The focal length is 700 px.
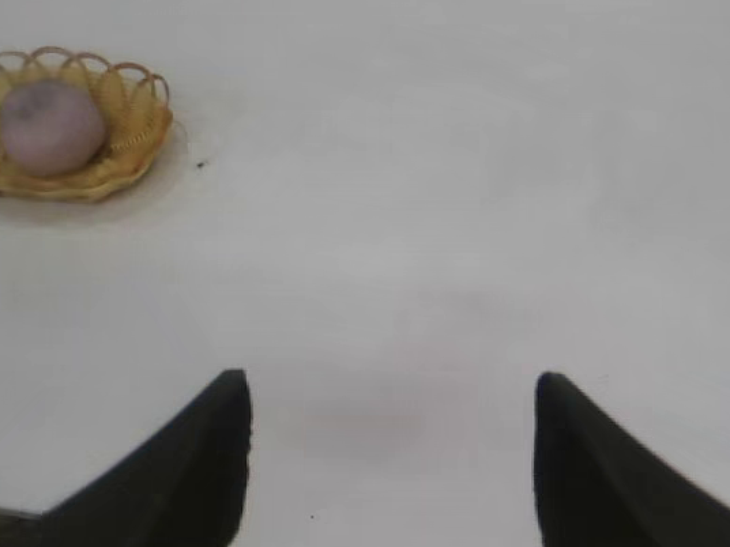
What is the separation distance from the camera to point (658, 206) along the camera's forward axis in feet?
1.395

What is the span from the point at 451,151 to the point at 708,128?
0.575 ft

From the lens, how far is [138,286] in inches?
16.29

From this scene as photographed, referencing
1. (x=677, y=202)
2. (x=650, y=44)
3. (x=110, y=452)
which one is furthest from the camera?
(x=650, y=44)

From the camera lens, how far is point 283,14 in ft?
1.865

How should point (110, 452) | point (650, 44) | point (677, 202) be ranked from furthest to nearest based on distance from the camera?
point (650, 44) > point (677, 202) > point (110, 452)

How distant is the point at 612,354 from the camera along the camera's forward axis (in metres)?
0.368

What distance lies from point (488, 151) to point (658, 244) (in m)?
0.124

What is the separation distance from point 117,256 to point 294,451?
0.169 metres

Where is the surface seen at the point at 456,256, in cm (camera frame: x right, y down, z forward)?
(5.5, -1.0, 41.2)

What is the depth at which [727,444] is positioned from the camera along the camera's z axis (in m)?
0.336

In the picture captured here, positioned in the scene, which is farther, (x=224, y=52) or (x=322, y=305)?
(x=224, y=52)

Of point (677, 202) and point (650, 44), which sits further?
point (650, 44)

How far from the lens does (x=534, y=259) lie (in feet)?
1.336

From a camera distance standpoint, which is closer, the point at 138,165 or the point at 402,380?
the point at 402,380

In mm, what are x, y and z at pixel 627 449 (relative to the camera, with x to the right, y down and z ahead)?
(35, 24, 94)

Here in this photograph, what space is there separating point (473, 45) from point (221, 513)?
487mm

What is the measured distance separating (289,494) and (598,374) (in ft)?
0.545

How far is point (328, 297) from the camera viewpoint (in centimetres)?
40.0

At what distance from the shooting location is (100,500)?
0.272 feet

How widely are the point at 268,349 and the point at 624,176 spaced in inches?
9.81

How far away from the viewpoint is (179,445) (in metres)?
0.095

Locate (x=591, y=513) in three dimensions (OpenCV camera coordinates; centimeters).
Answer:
(3.0, 3.2, 9.3)
